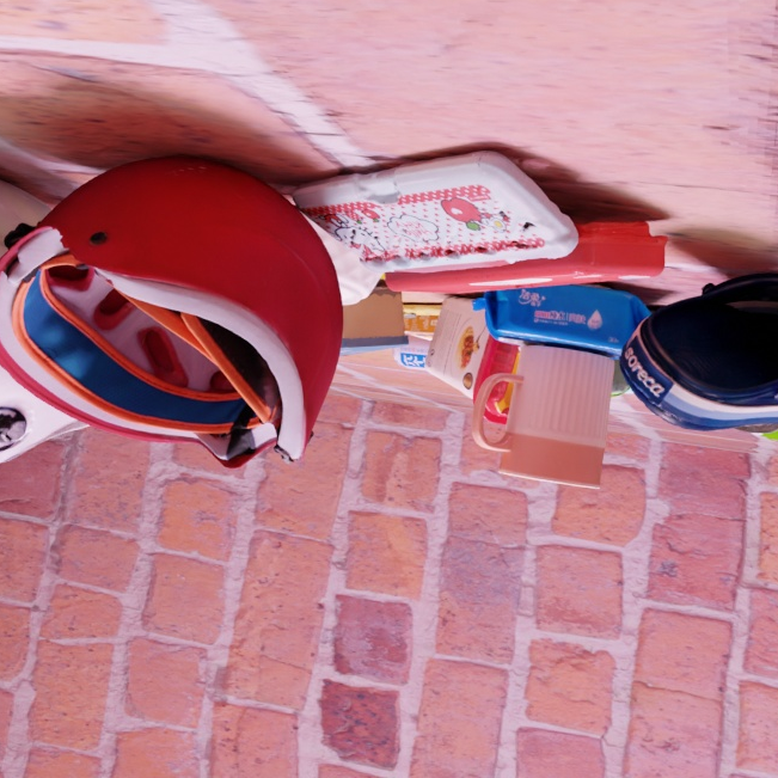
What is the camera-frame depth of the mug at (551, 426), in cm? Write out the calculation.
Edges: (542, 345), (542, 481)
Real span parallel to the image plane ≈ 11.0 cm
Apparent span = 481 − 345 = 136 px
Focal length ≈ 1100 px
Distance = focal length × real span / apparent span = 1100 × 11.0 / 136 = 89.0 cm
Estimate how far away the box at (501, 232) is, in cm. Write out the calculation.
Edges: (340, 263), (662, 237)
Real span parallel to the image plane ≈ 19.5 cm
Apparent span = √((662 − 340)² + (263 − 237)²) = 323 px
Distance = focal length × real span / apparent span = 1100 × 19.5 / 323 = 66.4 cm
